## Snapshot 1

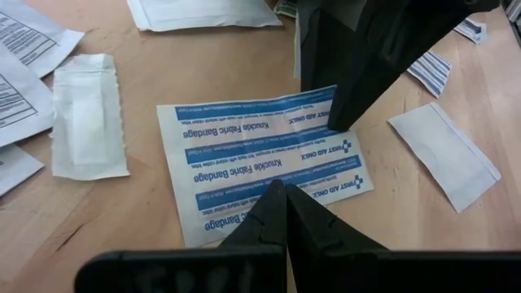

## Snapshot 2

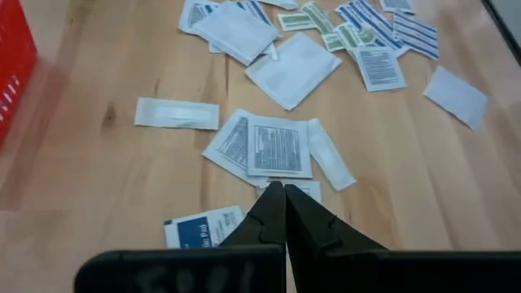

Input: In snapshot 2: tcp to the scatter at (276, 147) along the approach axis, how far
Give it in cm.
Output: 9.5 cm
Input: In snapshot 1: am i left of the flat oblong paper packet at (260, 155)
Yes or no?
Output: No
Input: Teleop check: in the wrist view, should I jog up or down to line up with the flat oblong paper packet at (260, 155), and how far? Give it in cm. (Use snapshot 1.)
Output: Up: 1.3 cm
